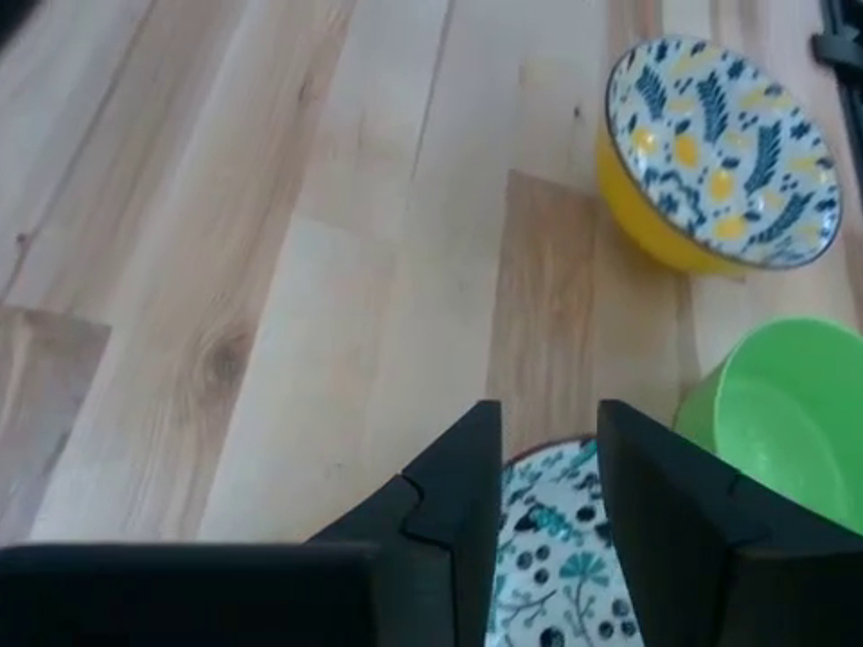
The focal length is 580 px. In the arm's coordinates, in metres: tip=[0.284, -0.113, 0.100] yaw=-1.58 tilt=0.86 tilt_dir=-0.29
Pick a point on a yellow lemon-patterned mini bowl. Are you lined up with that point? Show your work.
Yellow lemon-patterned mini bowl: pixel (714, 159)
Going straight down, the gripper lands at: (431, 521)
Offset right in the picture ≈ 0.134 m
Offset up in the picture ≈ 0.183 m
Picture right, in the arm's axes = (cos(yaw), sin(yaw)) = (cos(-1.58), sin(-1.58)) = (-0.009, -1.000)
Picture up, in the arm's axes = (-sin(yaw), cos(yaw)) = (1.000, -0.009)
Move = offset right × picture right + offset up × picture up = 0.134 × (-0.009, -1.000) + 0.183 × (1.000, -0.009) = (0.182, -0.136) m
Target = tip + move = (0.284, -0.113) + (0.182, -0.136) = (0.466, -0.249) m
Distance to move = √(0.182² + (-0.136)²) = 0.227 m
Lined up (within 0.02 m)? 0.227 ≥ 0.02, so no
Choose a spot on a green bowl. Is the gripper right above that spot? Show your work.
Green bowl: pixel (809, 414)
Going straight down, the gripper lands at: (431, 521)
Offset right in the picture ≈ 0.178 m
Offset up in the picture ≈ 0.056 m
Picture right, in the arm's axes = (cos(yaw), sin(yaw)) = (cos(-1.58), sin(-1.58)) = (-0.009, -1.000)
Picture up, in the arm's axes = (-sin(yaw), cos(yaw)) = (1.000, -0.009)
Move = offset right × picture right + offset up × picture up = 0.178 × (-0.009, -1.000) + 0.056 × (1.000, -0.009) = (0.054, -0.179) m
Target = tip + move = (0.284, -0.113) + (0.054, -0.179) = (0.338, -0.292) m
Distance to move = √(0.054² + (-0.179)²) = 0.187 m
Lined up (within 0.02 m)? 0.187 ≥ 0.02, so no
